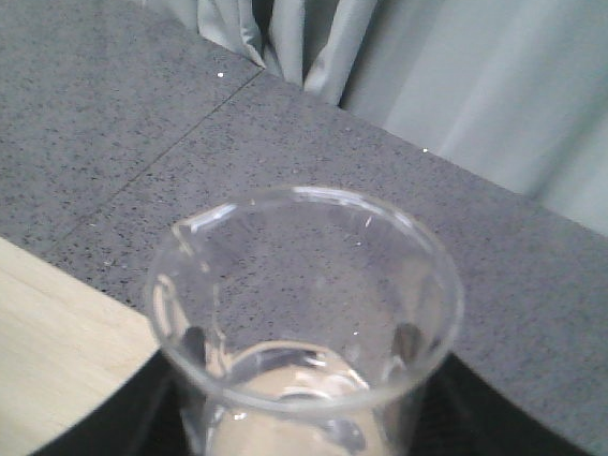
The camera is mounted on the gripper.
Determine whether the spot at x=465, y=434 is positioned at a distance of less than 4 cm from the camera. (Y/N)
N.

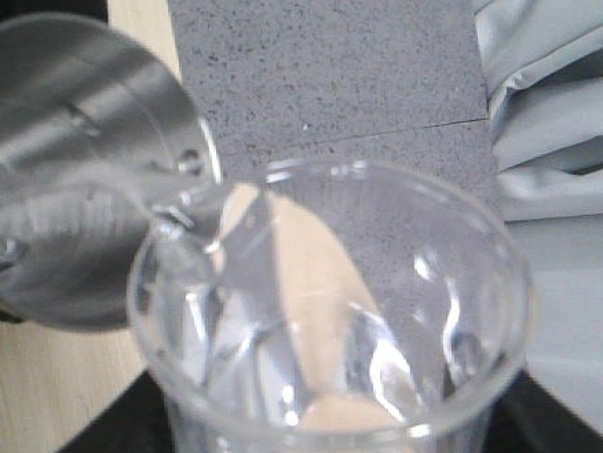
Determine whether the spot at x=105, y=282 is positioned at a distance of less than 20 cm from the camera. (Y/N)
Y.

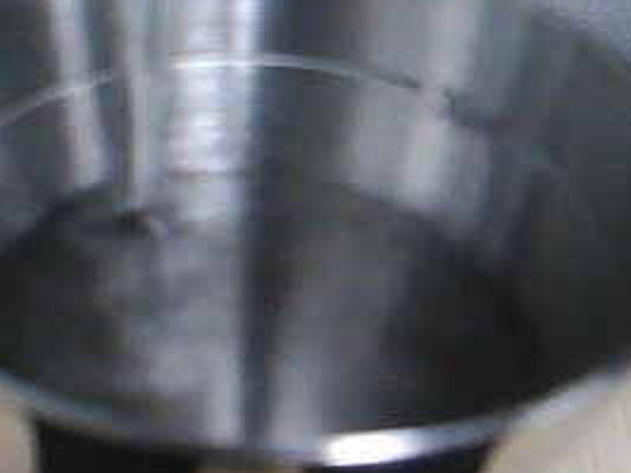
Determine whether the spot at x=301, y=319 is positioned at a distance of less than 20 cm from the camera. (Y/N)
Y.

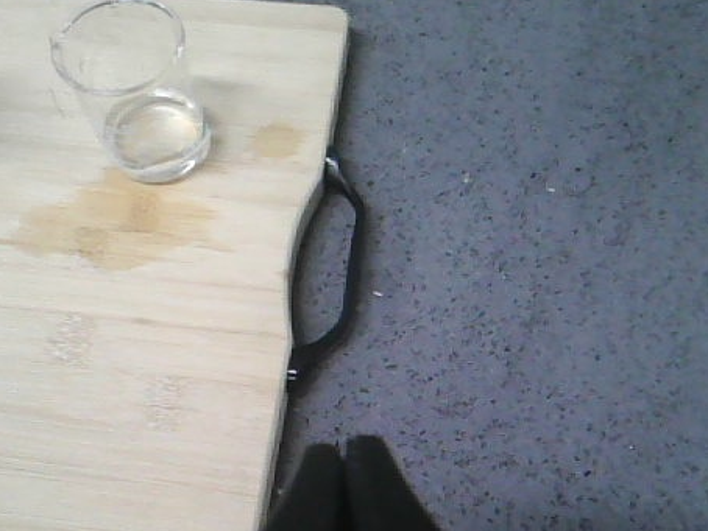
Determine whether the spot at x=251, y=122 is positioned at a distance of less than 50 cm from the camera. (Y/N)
Y.

